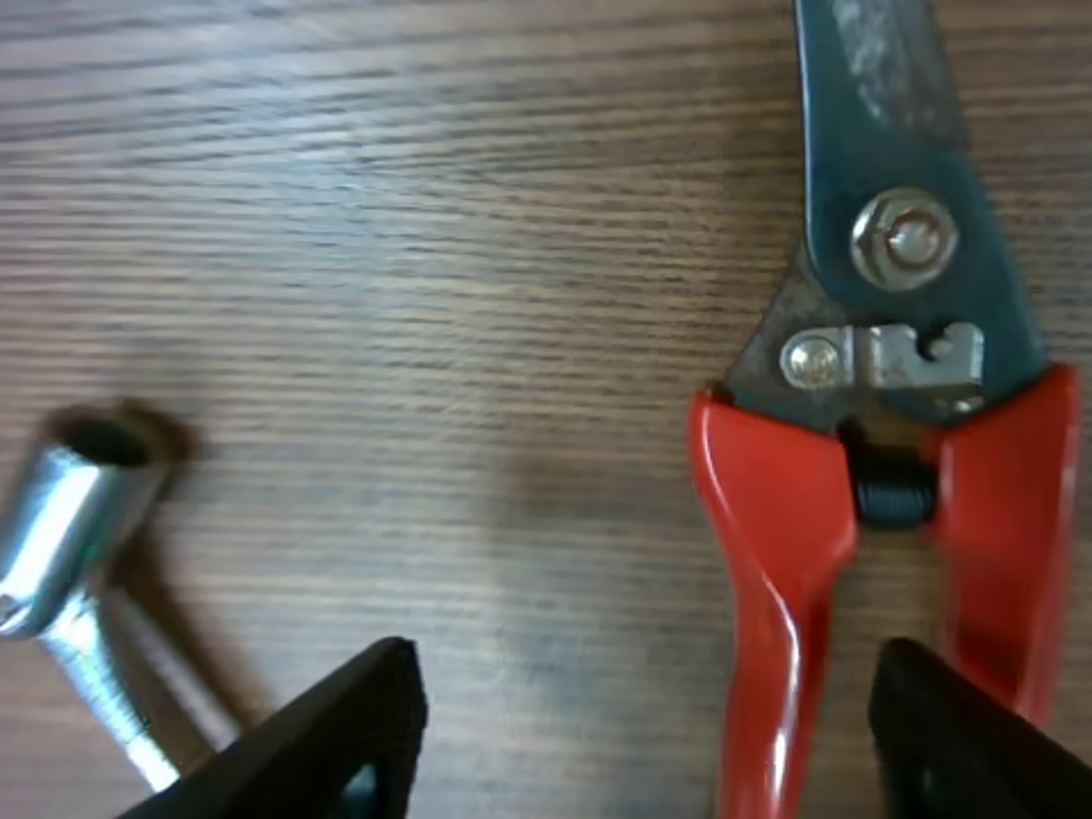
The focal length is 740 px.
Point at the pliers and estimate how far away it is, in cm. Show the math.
Position in the image: (897, 331)
Edges: (692, 409), (1079, 409)
Span in pixels = 1079 - 692 = 387 px
Real span ~ 4.9 cm
Depth = focal length * real span / span in pixels = 740 * 4.9 / 387 = 9.4 cm
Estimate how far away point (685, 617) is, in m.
0.119
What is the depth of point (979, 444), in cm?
9.4
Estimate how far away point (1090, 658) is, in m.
0.118
